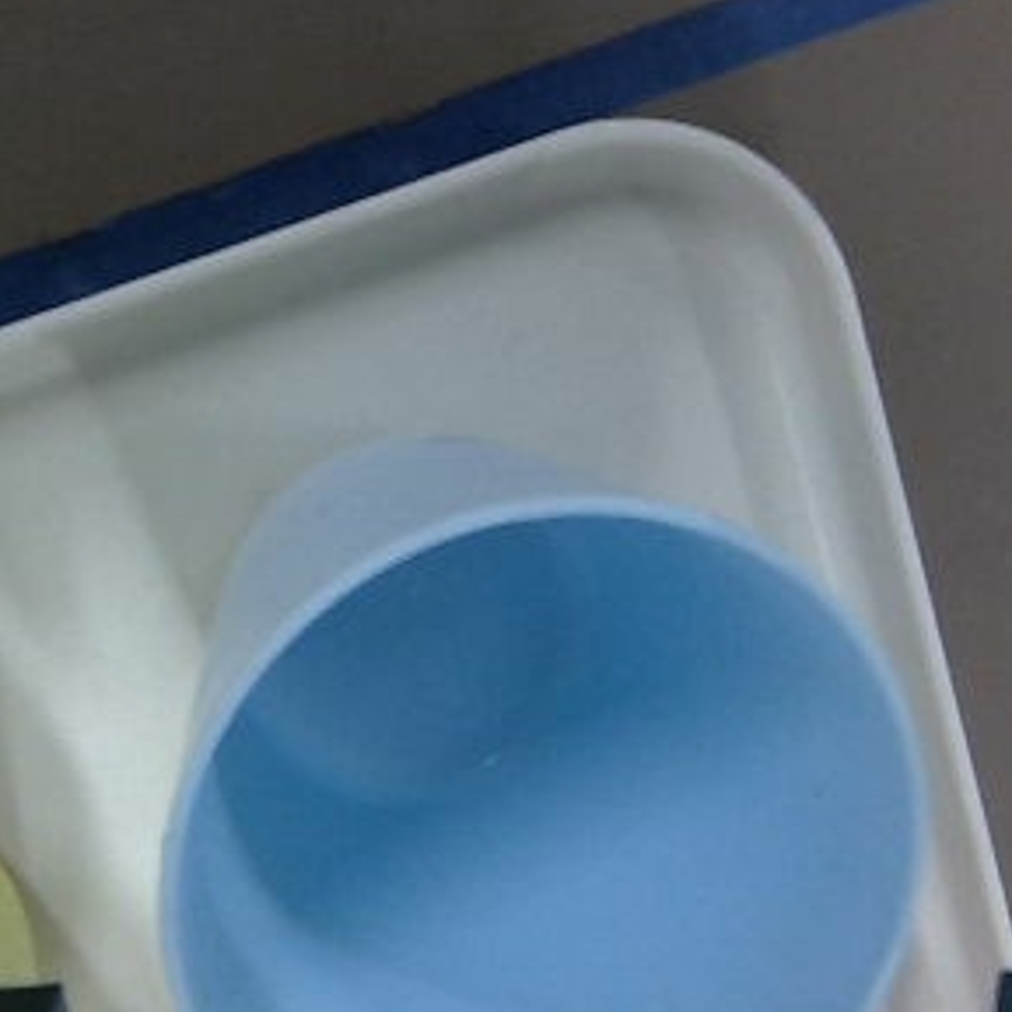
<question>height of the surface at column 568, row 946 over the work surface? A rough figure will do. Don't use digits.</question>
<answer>forty-six millimetres</answer>
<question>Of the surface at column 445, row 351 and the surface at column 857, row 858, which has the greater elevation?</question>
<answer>the surface at column 857, row 858</answer>
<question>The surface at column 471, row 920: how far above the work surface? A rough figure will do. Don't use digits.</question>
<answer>thirty-four millimetres</answer>
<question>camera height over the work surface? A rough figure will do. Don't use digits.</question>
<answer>two hundred twenty-five millimetres</answer>
